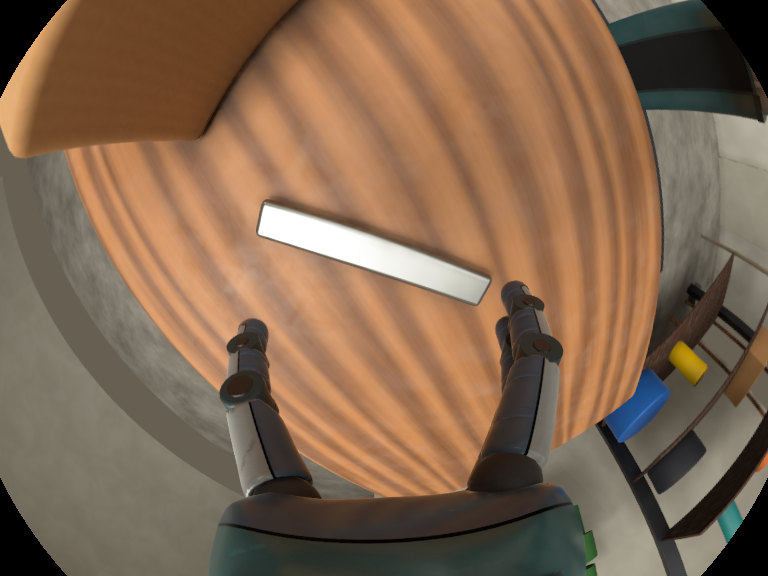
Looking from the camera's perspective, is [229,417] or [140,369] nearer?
[229,417]

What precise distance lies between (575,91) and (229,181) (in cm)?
34.3

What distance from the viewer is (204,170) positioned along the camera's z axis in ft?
0.59

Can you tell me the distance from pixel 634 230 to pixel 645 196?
0.05 m

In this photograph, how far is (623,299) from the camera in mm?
260

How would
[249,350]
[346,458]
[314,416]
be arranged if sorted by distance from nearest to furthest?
[249,350], [314,416], [346,458]

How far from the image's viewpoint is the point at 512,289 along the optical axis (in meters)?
0.10

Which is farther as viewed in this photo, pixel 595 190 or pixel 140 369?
pixel 140 369

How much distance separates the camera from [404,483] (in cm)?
45.5

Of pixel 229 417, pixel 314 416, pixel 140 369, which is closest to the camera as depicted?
pixel 229 417

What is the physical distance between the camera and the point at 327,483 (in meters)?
2.09

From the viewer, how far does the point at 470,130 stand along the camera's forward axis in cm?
17.8

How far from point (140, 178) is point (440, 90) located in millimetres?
312

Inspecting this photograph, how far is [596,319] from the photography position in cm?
27.2

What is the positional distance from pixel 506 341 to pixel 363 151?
171 mm

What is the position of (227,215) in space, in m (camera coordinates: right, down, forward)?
(-0.144, -0.067, 0.202)

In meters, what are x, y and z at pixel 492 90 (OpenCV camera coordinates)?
(0.092, -0.167, 0.160)

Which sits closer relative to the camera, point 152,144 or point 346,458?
point 152,144

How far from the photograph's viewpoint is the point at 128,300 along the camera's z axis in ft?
3.59

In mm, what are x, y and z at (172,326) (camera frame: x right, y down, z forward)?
(-276, 50, 255)

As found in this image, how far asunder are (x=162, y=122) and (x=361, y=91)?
15.3cm

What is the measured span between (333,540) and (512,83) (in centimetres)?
27.8

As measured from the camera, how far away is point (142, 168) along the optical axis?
0.17m
